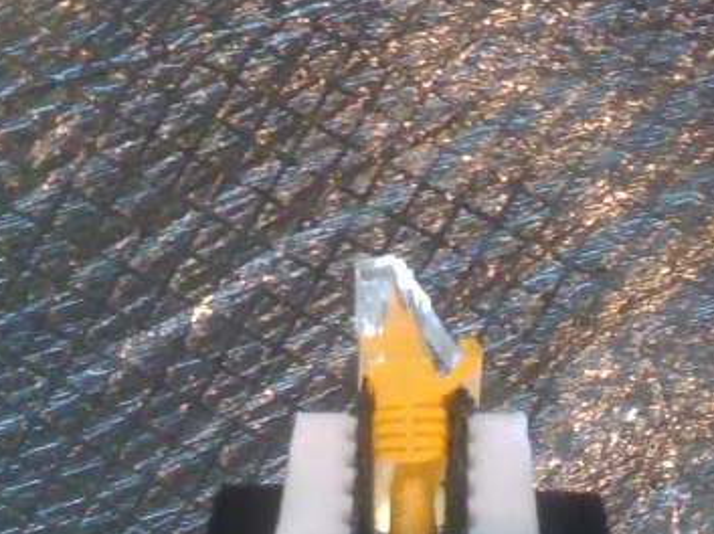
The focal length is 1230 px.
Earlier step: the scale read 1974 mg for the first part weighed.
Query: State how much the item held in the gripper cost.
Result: Can't tell from the photo
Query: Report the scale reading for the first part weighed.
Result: 1974 mg
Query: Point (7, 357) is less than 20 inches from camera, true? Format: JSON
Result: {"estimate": true}
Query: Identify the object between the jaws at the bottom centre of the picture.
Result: It is an orange plastic piece with a ribbed section and a clear, angular tip.
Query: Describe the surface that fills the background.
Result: Dark, shiny material with crisscrossing lines
